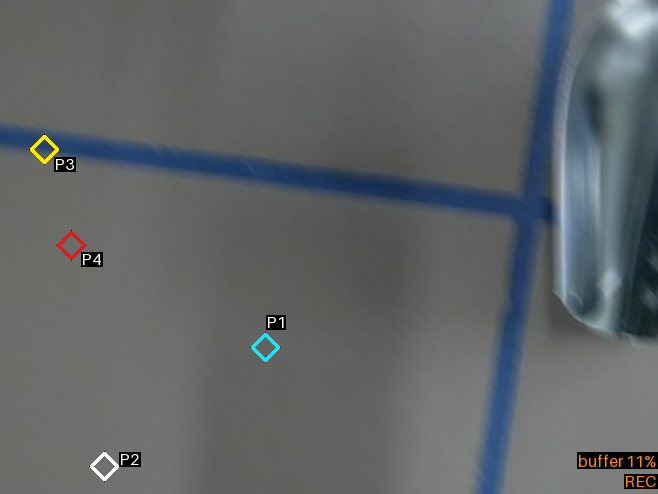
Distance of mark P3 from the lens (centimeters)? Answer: 37.3 centimetres
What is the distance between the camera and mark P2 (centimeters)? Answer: 36.6 centimetres
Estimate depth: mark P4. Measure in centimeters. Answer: 37.0 centimetres
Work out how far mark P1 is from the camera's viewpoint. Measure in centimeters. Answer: 35.4 centimetres
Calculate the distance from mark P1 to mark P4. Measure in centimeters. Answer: 10.2 centimetres
